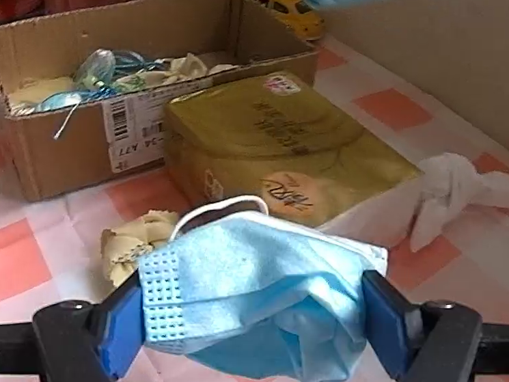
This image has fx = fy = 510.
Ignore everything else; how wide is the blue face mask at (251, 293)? 2.4 in
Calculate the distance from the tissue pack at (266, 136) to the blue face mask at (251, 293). 6.4 in
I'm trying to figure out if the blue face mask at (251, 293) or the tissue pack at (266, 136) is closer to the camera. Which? The blue face mask
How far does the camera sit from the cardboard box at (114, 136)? 12.3 in
